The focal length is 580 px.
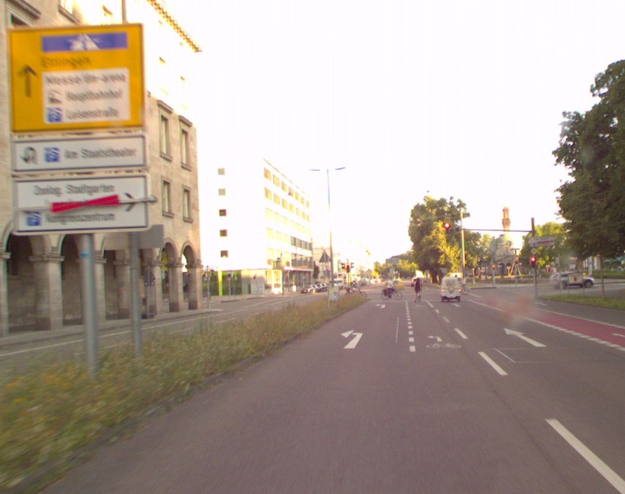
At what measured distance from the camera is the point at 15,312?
2995 cm

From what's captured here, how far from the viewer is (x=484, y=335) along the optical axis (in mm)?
15090

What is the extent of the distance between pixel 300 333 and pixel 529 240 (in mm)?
34142

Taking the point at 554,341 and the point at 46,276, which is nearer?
the point at 554,341

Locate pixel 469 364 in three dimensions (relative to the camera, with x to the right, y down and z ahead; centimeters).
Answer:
(286, 208, 994)

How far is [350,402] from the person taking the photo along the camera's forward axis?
720 centimetres

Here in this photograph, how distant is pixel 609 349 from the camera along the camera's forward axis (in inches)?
449

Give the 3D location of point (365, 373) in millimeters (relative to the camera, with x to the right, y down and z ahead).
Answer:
(964, 2113, 9547)

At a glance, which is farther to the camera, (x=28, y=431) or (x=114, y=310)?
(x=114, y=310)

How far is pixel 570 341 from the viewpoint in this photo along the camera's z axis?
13.2 m

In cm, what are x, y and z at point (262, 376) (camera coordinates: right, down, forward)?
(-75, 212, 959)

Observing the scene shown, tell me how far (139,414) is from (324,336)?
9647 millimetres

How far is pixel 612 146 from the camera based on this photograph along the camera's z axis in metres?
32.2

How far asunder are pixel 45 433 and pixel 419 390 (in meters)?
4.67

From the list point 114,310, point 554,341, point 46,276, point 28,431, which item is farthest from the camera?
point 114,310

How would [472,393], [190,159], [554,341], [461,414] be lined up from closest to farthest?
[461,414] < [472,393] < [554,341] < [190,159]

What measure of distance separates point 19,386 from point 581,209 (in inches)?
1215

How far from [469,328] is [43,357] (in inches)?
476

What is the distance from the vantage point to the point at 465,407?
671 centimetres

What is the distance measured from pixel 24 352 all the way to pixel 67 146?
40.8 ft

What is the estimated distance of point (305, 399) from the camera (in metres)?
7.49

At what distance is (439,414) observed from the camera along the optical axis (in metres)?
6.43

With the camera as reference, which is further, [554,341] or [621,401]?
[554,341]
